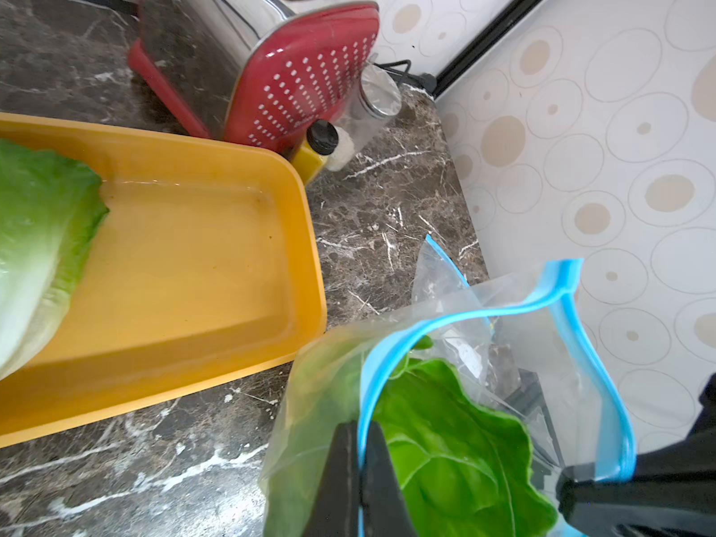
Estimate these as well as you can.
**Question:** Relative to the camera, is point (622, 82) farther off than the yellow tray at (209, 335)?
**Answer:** yes

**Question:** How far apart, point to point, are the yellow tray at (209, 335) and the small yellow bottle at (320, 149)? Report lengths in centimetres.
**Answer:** 26.0 centimetres

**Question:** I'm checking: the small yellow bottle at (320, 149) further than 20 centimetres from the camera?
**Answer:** yes

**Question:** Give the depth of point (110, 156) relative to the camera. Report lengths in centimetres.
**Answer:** 31.4 centimetres

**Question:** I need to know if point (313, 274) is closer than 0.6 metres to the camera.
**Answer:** yes

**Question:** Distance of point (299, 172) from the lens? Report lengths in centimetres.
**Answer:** 44.3 centimetres

